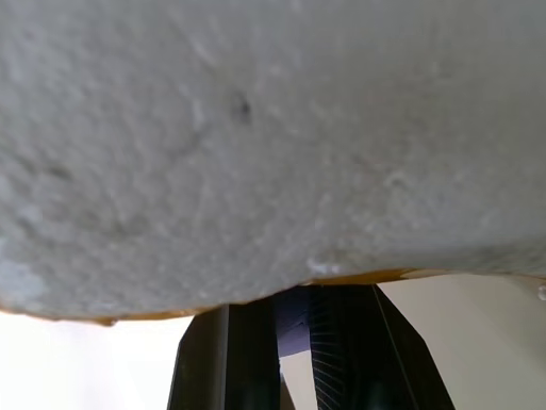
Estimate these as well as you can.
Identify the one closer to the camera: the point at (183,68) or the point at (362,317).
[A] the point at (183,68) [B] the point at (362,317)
[A]

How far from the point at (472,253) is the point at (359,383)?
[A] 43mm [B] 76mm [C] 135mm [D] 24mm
[D]

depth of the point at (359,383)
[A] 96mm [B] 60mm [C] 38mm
[B]

